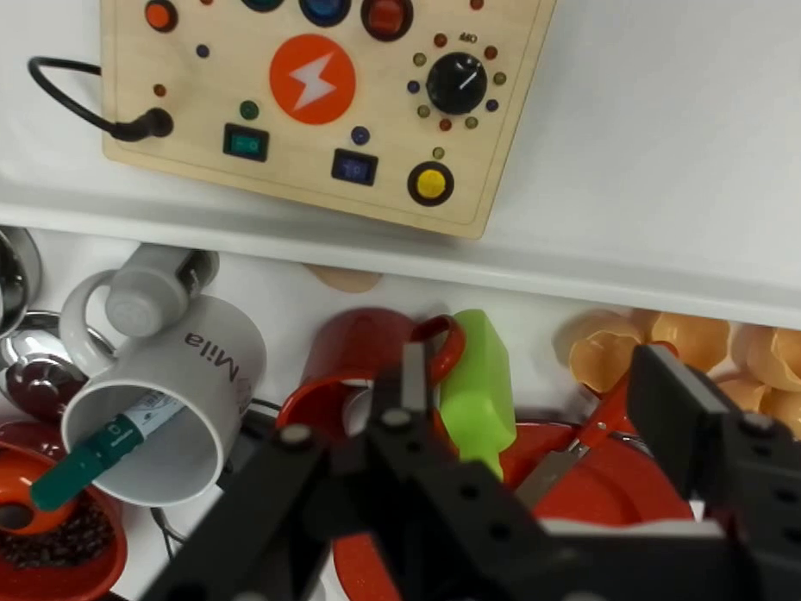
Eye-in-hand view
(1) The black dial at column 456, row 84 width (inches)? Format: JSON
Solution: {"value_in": 1.0}
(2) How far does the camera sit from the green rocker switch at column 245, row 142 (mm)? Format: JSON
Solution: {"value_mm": 302}
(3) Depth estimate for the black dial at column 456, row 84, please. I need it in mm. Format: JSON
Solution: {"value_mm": 278}
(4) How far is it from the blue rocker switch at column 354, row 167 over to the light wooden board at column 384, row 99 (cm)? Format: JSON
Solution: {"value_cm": 3.5}
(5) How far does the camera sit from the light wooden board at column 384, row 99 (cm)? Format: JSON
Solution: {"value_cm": 28.9}
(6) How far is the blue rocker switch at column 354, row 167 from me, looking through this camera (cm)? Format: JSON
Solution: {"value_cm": 30.4}
